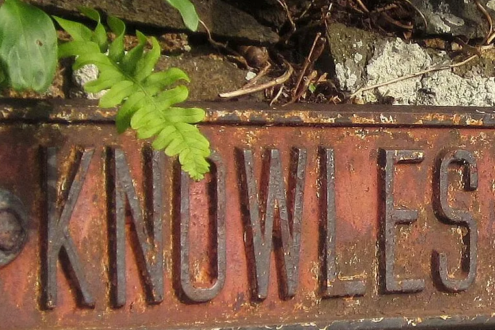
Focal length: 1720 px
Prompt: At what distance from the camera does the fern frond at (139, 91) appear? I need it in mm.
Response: 1308 mm.

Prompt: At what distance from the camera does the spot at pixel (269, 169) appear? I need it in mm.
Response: 1436 mm.

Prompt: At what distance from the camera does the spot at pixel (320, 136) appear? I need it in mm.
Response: 1457 mm.

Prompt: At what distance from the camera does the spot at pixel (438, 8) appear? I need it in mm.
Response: 1567 mm.

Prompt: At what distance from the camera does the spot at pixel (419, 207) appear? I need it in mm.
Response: 1498 mm.

